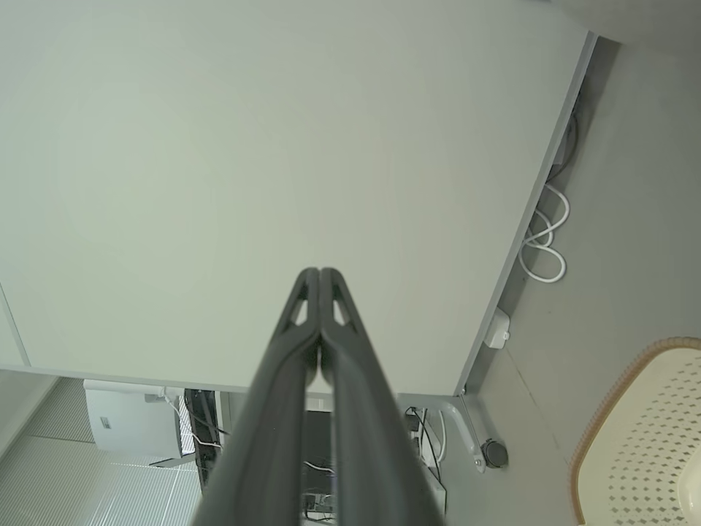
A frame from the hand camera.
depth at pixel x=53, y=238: 70.2 cm
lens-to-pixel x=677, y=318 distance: 51.3 cm
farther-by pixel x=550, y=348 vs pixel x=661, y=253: 22.3 cm
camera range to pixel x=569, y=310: 72.5 cm
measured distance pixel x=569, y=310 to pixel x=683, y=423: 30.8 cm
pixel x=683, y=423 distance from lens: 43.5 cm
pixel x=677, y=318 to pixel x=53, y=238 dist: 111.7 cm
